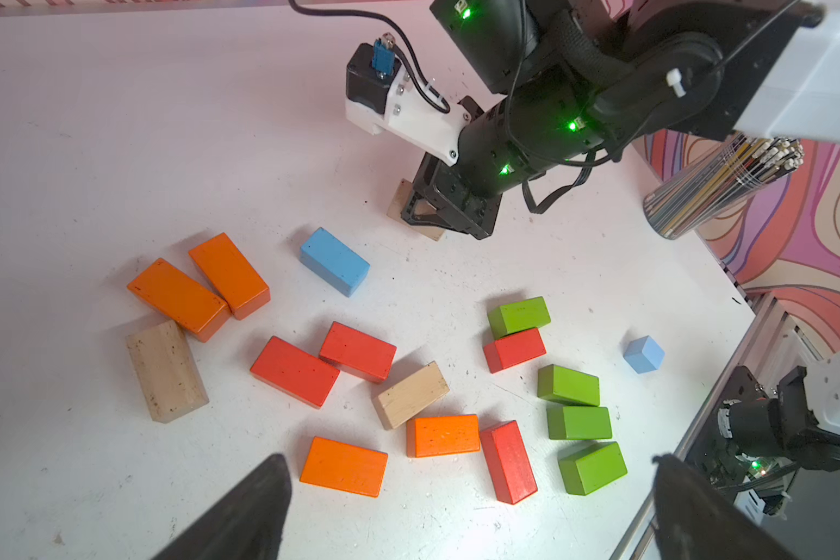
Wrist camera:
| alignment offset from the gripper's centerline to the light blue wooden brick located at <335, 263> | left: 121 mm; down: 62 mm |
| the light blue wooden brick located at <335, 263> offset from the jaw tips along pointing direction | 241 mm |
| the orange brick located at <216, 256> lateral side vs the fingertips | left |
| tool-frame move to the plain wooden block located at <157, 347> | left: 217 mm; down: 74 mm; forward: 142 mm |
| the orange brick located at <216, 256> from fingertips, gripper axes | left: 203 mm; down: 38 mm; forward: 206 mm |
